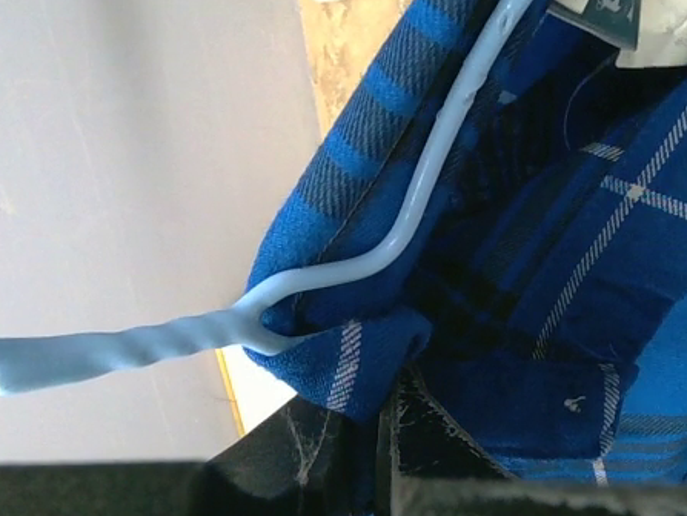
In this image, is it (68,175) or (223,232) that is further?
(223,232)

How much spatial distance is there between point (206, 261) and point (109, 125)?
0.149 m

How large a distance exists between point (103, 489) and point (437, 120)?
83 millimetres

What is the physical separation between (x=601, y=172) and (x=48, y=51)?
1.596ft

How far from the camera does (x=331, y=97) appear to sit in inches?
24.50

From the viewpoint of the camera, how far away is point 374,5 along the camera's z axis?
0.540 meters

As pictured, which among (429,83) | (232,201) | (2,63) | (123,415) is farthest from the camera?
(232,201)

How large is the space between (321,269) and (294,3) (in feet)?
1.899

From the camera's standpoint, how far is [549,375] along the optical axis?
0.133m

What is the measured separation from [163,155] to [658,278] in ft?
1.628

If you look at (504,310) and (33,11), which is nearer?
(504,310)

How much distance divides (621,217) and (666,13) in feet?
0.160

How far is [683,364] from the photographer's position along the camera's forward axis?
14.2 cm

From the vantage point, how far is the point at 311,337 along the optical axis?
0.100 meters

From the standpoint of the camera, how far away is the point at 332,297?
0.107 m

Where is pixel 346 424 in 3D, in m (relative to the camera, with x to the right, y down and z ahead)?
(0.001, 0.027, 0.097)

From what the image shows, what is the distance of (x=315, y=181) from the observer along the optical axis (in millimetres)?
102

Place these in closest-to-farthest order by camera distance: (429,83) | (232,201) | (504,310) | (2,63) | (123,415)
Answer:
1. (429,83)
2. (504,310)
3. (2,63)
4. (123,415)
5. (232,201)

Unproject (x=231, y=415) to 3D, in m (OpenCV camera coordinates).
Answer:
(-0.113, 0.161, 0.625)

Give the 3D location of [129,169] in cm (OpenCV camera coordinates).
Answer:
(-18.5, -7.7, 54.2)

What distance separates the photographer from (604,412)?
0.427 feet

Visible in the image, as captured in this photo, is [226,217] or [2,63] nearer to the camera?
[2,63]

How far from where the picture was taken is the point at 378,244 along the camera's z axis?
0.106 meters
